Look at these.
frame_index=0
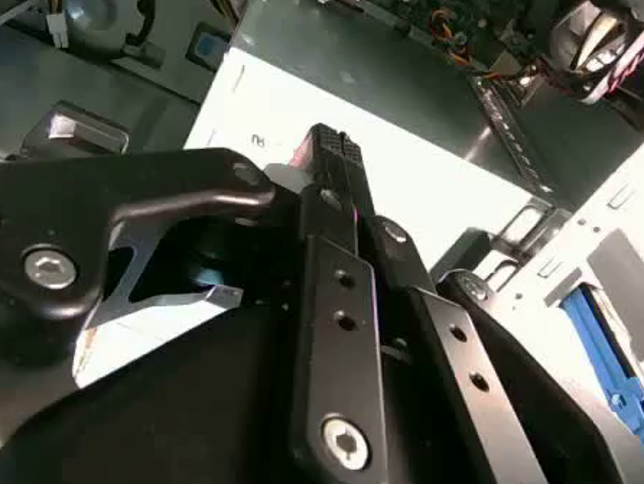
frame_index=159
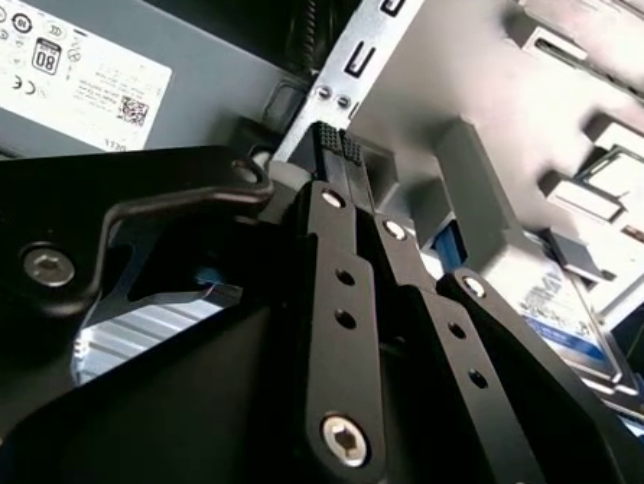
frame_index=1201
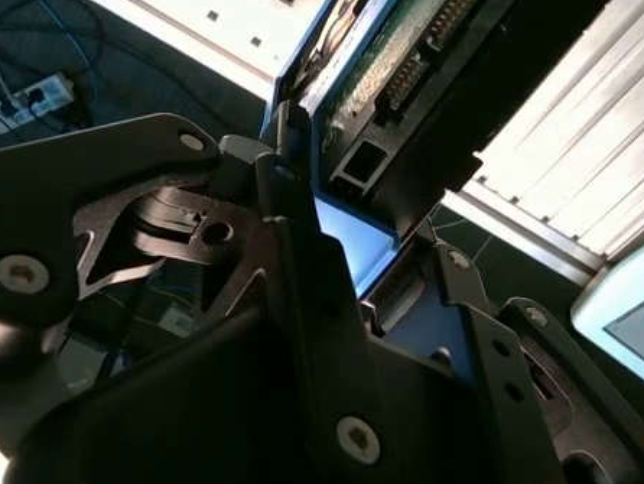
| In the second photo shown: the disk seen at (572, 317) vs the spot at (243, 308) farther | the disk seen at (572, 317) |
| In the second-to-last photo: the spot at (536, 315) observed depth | 0.34 m |
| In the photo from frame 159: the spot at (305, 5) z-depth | 0.27 m |
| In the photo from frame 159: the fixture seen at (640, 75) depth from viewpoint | 0.35 m |
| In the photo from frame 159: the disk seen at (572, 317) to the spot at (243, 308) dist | 0.31 m |
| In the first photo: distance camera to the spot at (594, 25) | 0.23 m |
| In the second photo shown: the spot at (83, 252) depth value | 0.08 m |
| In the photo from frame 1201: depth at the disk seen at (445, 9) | 0.12 m |
